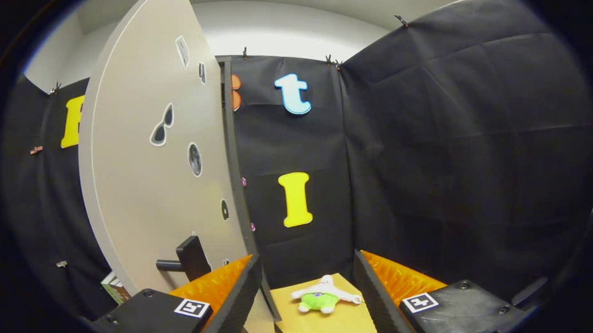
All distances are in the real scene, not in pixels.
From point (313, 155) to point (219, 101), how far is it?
0.841 meters

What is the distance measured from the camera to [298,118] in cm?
124.0

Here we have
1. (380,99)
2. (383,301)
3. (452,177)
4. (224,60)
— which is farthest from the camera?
(380,99)

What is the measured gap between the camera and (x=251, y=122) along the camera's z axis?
1135 millimetres

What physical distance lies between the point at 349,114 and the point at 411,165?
0.628 metres

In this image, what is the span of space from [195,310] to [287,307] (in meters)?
0.853

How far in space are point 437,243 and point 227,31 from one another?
2.031m

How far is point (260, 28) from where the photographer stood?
1307 mm

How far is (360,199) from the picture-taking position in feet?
4.033

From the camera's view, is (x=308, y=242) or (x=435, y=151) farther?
(x=308, y=242)

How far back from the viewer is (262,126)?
3.793 feet

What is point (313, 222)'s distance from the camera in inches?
47.05

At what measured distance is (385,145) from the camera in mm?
1041

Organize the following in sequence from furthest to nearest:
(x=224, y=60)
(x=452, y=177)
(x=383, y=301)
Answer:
1. (x=452, y=177)
2. (x=224, y=60)
3. (x=383, y=301)

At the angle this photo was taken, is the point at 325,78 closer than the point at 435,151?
No

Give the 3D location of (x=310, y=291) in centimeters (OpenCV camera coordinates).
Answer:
(5.1, 58.6, 70.2)

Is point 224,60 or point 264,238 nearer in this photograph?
point 224,60

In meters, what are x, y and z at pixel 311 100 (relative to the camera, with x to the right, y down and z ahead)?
(0.098, -0.499, 1.294)

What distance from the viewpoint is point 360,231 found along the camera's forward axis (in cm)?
124.1

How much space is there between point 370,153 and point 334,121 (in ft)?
1.179

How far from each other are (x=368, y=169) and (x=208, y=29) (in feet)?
5.515

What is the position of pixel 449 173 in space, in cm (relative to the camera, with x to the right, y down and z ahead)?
(61.8, 3.0, 67.8)

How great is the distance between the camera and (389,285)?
0.090 meters
